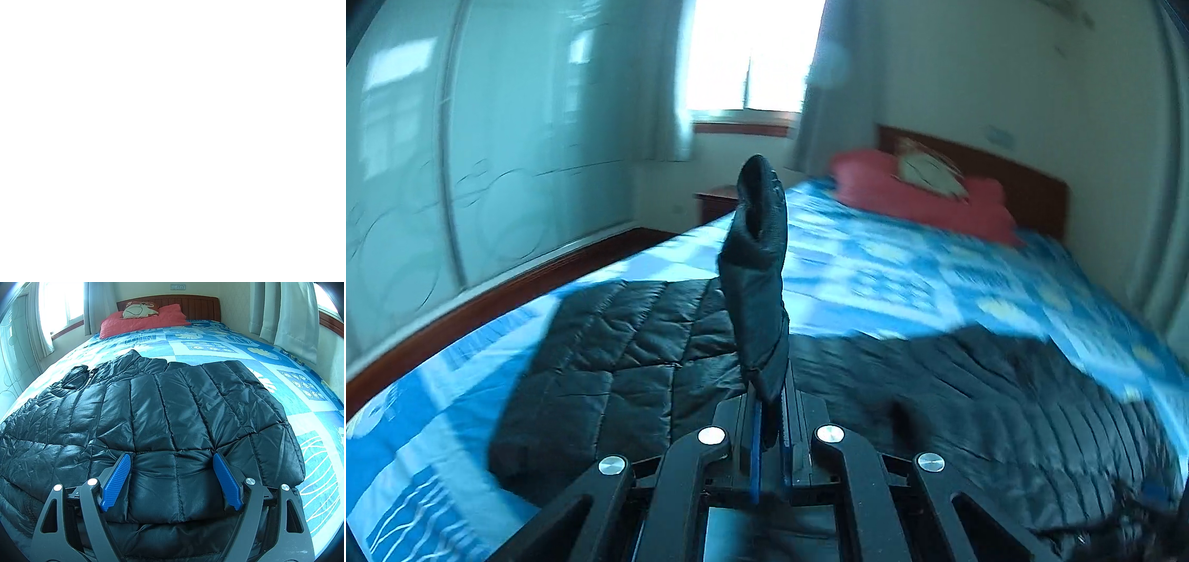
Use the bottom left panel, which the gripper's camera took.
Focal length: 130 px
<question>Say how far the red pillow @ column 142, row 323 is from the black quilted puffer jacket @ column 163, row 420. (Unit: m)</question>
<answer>1.113</answer>
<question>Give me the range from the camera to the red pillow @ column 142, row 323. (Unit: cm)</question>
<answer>85.8</answer>
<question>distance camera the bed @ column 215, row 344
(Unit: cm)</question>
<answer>40.4</answer>
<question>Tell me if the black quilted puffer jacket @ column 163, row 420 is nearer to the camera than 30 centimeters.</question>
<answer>yes</answer>
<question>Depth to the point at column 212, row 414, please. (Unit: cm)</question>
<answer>13.0</answer>
